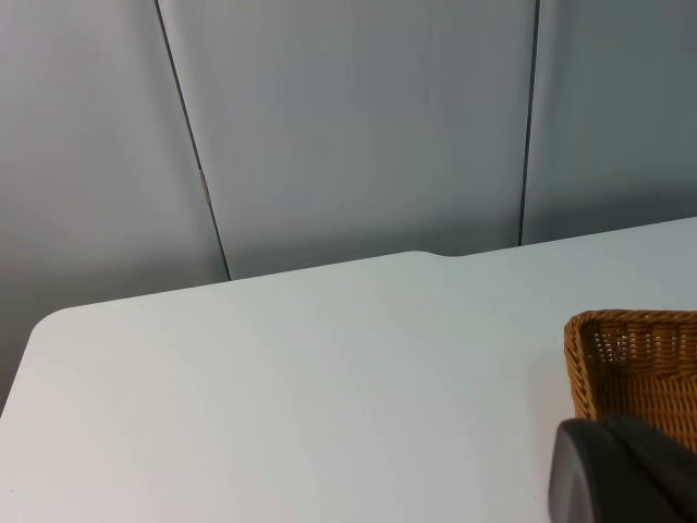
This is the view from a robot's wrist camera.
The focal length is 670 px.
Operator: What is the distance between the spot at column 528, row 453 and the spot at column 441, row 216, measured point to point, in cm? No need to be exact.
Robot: Approximately 40 centimeters.
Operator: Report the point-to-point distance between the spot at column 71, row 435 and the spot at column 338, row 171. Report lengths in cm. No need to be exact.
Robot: Approximately 43 centimeters.
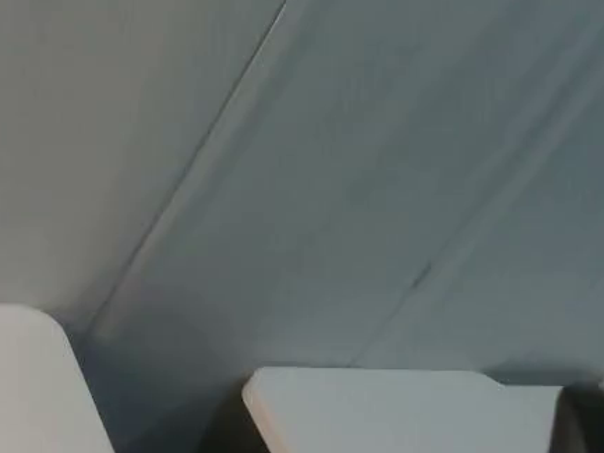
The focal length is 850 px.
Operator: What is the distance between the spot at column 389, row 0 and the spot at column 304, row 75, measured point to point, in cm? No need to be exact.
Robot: Approximately 9 centimeters.
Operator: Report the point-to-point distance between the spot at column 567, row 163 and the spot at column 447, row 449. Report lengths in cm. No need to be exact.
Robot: Approximately 38 centimeters.
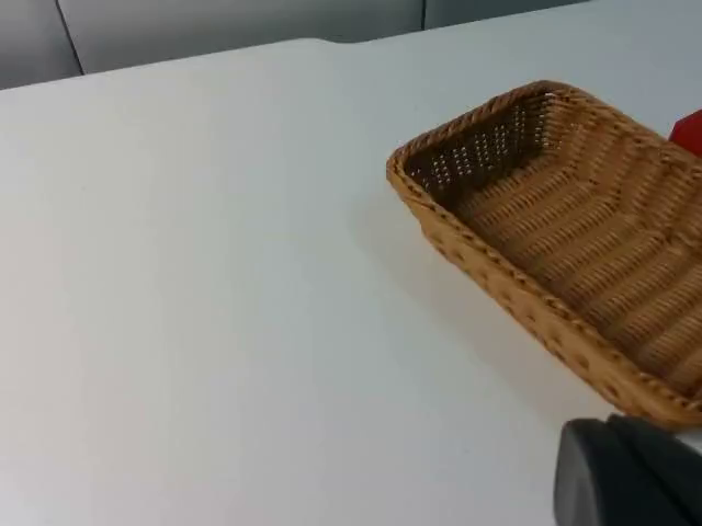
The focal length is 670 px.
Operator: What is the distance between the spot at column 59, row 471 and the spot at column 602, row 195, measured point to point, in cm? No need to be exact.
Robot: Approximately 46 centimeters.
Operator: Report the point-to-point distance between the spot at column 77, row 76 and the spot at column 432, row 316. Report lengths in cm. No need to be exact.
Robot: Approximately 55 centimeters.
